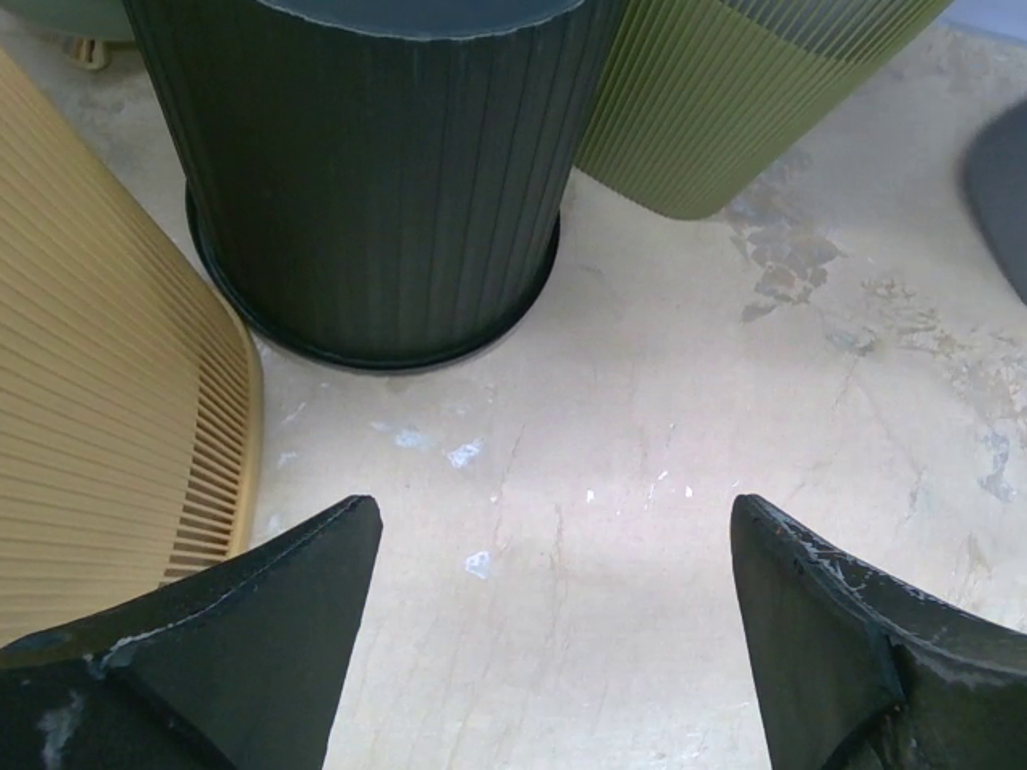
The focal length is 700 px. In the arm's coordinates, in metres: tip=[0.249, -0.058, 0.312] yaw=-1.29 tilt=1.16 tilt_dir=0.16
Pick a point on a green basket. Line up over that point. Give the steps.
Green basket: pixel (731, 71)
Spot straight below the gripper: (445, 573)
Gap right in the picture ≈ 0.119 m
Gap up in the picture ≈ 0.252 m
Picture right, in the arm's axes = (cos(yaw), sin(yaw)) = (cos(-1.29), sin(-1.29)) = (0.277, -0.961)
Picture up, in the arm's axes = (-sin(yaw), cos(yaw)) = (0.961, 0.277)
Move = gap right × picture right + gap up × picture up = 0.119 × (0.277, -0.961) + 0.252 × (0.961, 0.277) = (0.275, -0.045) m
Goal = tip + move = (0.249, -0.058) + (0.275, -0.045) = (0.524, -0.103) m
Distance to move = √(0.275² + (-0.045)²) = 0.279 m
Already lined up (within 0.02 m)? 0.279 ≥ 0.02, so no
